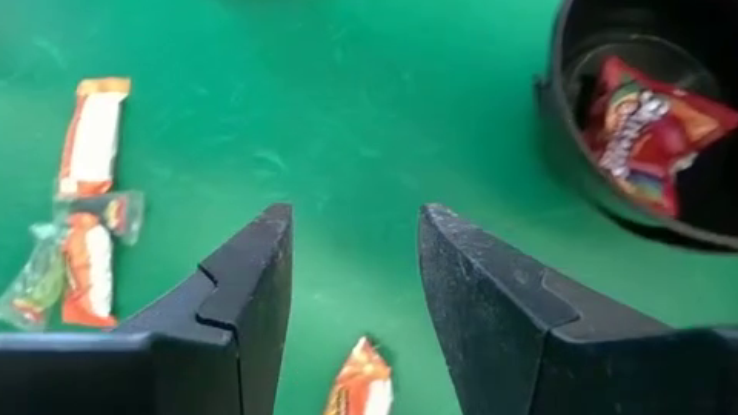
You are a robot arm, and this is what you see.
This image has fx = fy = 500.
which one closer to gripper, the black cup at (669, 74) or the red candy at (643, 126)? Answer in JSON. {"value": "red candy"}
